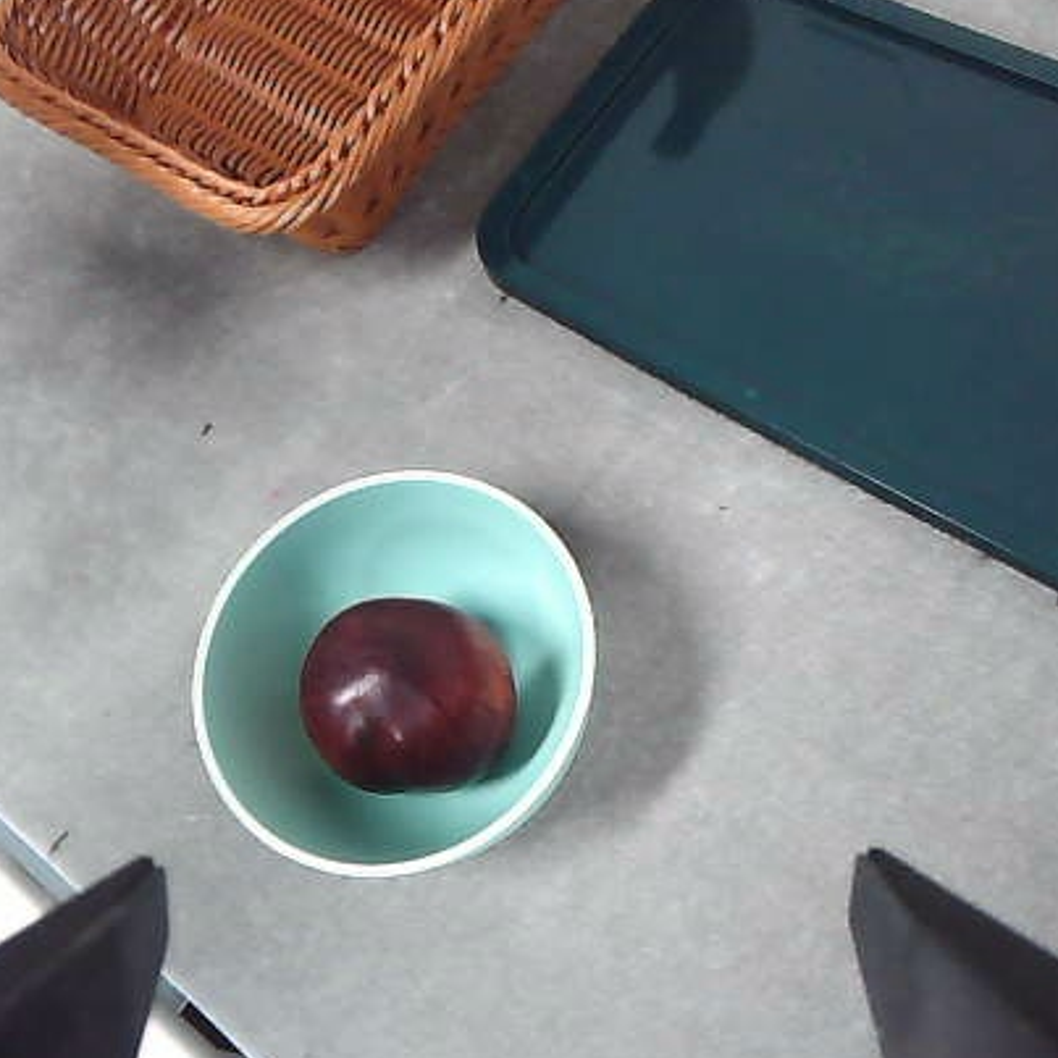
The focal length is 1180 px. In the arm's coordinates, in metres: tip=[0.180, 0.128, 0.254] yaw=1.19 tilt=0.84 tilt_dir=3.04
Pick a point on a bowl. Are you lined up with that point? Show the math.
Bowl: at (439, 539)
Where the gripper would land, going straight down: (749, 1051)
Error right in the image ≈ -0.081 m
Error up in the image ≈ 0.151 m
Image right, in the arm's axes = (cos(yaw), sin(yaw)) = (cos(1.19), sin(1.19)) = (0.372, 0.928)
Image up, in the arm's axes = (-sin(yaw), cos(yaw)) = (-0.928, 0.372)
Move = error right × image right + error up × image up = -0.081 × (0.372, 0.928) + 0.151 × (-0.928, 0.372) = (-0.170, -0.019) m
Target = tip + move = (0.180, 0.128) + (-0.170, -0.019) = (0.010, 0.109) m
Distance to move = √((-0.170)² + (-0.019)²) = 0.171 m
Lined up (within 0.02 m)? 0.171 ≥ 0.02, so no
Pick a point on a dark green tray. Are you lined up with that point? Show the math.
Dark green tray: at (909, 274)
Where the gripper would land, going straight down: (749, 1051)
Error right in the image ≈ 0.073 m
Error up in the image ≈ 0.238 m
Image right, in the arm's axes = (cos(yaw), sin(yaw)) = (cos(1.19), sin(1.19)) = (0.372, 0.928)
Image up, in the arm's axes = (-sin(yaw), cos(yaw)) = (-0.928, 0.372)
Move = error right × image right + error up × image up = 0.073 × (0.372, 0.928) + 0.238 × (-0.928, 0.372) = (-0.194, 0.156) m
Target = tip + move = (0.180, 0.128) + (-0.194, 0.156) = (-0.014, 0.284) m
Distance to move = √((-0.194)² + 0.156²) = 0.249 m
Lined up (within 0.02 m)? 0.249 ≥ 0.02, so no
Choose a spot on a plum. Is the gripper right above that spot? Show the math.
Plum: at (405, 694)
Where the gripper would land, going straight down: (749, 1051)
Error right in the image ≈ -0.080 m
Error up in the image ≈ 0.089 m
Image right, in the arm's axes = (cos(yaw), sin(yaw)) = (cos(1.19), sin(1.19)) = (0.372, 0.928)
Image up, in the arm's axes = (-sin(yaw), cos(yaw)) = (-0.928, 0.372)
Move = error right × image right + error up × image up = -0.080 × (0.372, 0.928) + 0.089 × (-0.928, 0.372) = (-0.112, -0.041) m
Target = tip + move = (0.180, 0.128) + (-0.112, -0.041) = (0.068, 0.087) m
Distance to move = √((-0.112)² + (-0.041)²) = 0.119 m
Lined up (within 0.02 m)? 0.119 ≥ 0.02, so no
